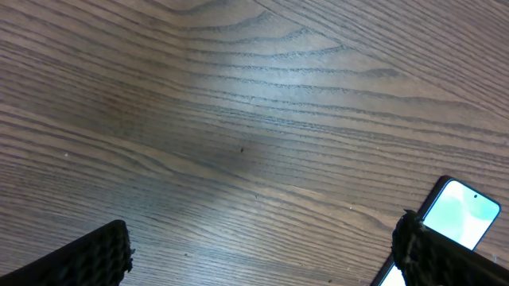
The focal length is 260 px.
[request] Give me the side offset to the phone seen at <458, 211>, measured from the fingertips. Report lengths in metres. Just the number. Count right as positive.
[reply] 0.192
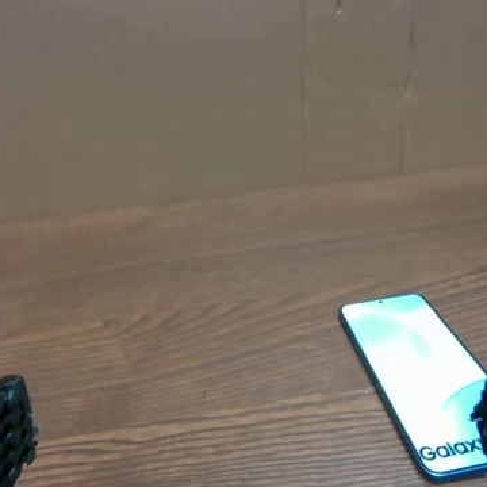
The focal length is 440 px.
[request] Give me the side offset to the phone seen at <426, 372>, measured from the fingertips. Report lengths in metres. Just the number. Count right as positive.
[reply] 0.126
